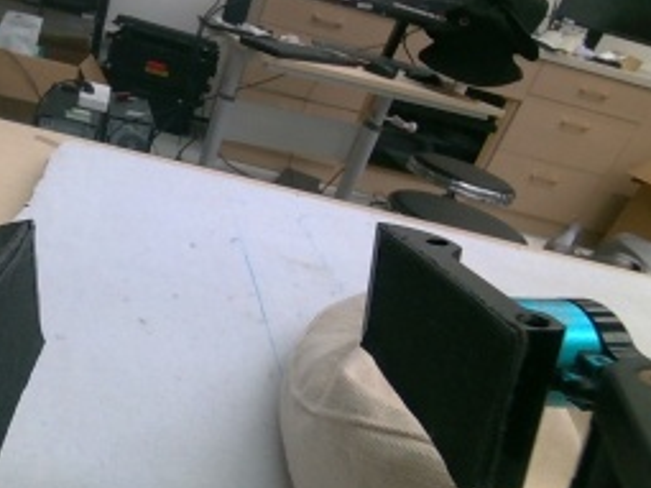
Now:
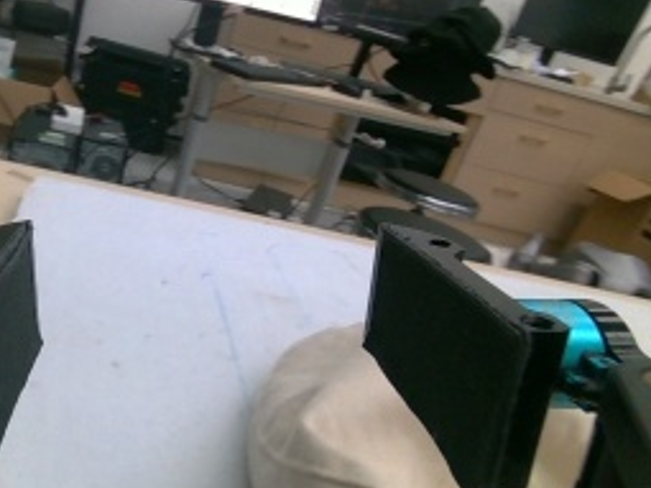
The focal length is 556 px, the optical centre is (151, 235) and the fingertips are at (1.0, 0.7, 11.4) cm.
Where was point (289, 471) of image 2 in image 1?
[328, 421]
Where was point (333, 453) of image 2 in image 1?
[377, 402]
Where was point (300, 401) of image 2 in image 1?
[338, 355]
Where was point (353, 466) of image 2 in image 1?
[400, 415]
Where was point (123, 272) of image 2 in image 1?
[151, 233]
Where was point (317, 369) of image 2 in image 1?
[354, 328]
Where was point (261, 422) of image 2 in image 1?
[295, 380]
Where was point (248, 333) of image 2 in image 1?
[279, 297]
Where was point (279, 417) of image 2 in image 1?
[315, 372]
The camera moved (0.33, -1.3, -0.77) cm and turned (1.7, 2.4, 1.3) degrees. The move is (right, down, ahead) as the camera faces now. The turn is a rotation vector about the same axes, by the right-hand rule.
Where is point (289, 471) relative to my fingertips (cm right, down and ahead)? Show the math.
In image 1: (328, 421)
Lens distortion: small
Without the rotation = (328, 421) rotated by (-1.7, -2.4, -1.3) degrees = (309, 433)
Disparity in y = 433 - 471 = -38 px
Pixels from centre = 433 - 235 = 198 px
Depth = (focal length × move down - pixels from centre × move ahead) / disparity = (556 × (-1.3) - 198 × (-0.77)) / (-38) = (-722.8 - (-152.46)) / (-38) = -570.34 / (-38) = 15.0 cm
Right of the camera = (x - centre x) × depth / focal length = (289 - 151) × 15.0 / 556 = 3.7 cm
Down from the camera = (y - centre y) × depth / focal length = (471 - 235) × 15.0 / 556 = 6.4 cm
Offset = (right, down, depth) - fingertips = (3.7, 6.4, 15.0) - (1.0, 0.7, 11.4) = (2.7, 5.7, 3.6) cm
Would closing now pinch that exact spot? no
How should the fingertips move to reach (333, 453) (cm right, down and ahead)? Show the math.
In image 1: (377, 402)
Lens distortion: small
Without the rotation = (377, 402) rotated by (-1.7, -2.4, -1.3) degrees = (356, 412)
Disparity in y = 412 - 453 = -41 px
Pixels from centre = 412 - 235 = 177 px
Depth = (focal length × move down - pixels from centre × move ahead) / disparity = (556 × (-1.3) - 177 × (-0.77)) / (-41) = (-722.8 - (-136.29)) / (-41) = -586.51 / (-41) = 14.3 cm
Right of the camera = (x - centre x) × depth / focal length = (333 - 151) × 14.3 / 556 = 4.7 cm
Down from the camera = (y - centre y) × depth / focal length = (453 - 235) × 14.3 / 556 = 5.6 cm
Offset = (right, down, depth) - fingertips = (4.7, 5.6, 14.3) - (1.0, 0.7, 11.4) = (3.7, 4.9, 2.9) cm
Would closing now pinch that exact spot? no
